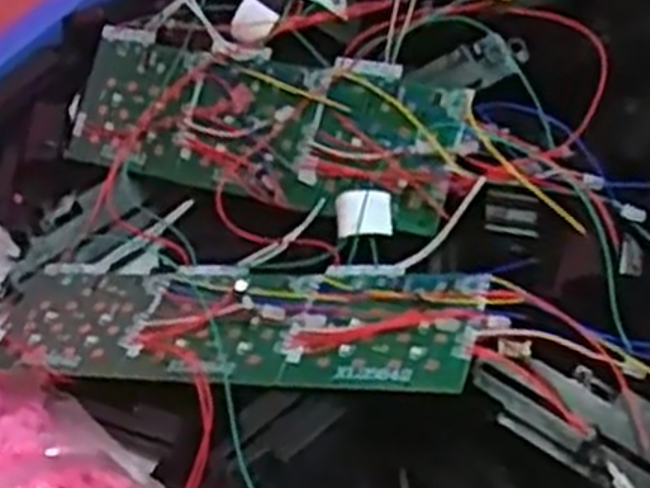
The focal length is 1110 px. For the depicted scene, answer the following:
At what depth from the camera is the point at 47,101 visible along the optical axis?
645mm

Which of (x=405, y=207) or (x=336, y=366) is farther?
(x=405, y=207)

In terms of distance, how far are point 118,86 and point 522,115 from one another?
0.719 ft

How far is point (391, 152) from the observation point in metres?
0.504

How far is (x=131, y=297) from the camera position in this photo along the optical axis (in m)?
0.500

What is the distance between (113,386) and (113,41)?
211 millimetres

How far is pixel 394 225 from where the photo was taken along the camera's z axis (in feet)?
1.621

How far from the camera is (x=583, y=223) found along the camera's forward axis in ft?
1.481

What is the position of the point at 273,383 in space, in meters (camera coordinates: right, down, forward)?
(-0.020, 0.054, 0.433)

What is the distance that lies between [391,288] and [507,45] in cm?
14.5

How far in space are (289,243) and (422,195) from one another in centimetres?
6.4

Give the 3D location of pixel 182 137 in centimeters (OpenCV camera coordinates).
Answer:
(-7.2, -5.4, 56.0)

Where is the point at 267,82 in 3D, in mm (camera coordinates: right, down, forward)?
(-28, -79, 542)

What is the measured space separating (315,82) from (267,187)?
0.056 m

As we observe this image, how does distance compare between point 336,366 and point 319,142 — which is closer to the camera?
point 336,366

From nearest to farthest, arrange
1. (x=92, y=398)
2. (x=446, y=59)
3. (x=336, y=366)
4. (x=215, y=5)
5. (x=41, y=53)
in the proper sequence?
(x=336, y=366) < (x=92, y=398) < (x=446, y=59) < (x=215, y=5) < (x=41, y=53)

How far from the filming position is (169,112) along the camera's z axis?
57.0 cm

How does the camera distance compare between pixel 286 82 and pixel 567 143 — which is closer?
pixel 567 143

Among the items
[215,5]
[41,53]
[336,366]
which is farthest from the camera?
[41,53]

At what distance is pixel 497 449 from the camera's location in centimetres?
43.8

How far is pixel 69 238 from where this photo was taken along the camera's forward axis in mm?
557

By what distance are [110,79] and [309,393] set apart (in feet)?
0.798

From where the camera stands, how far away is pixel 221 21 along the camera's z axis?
573mm
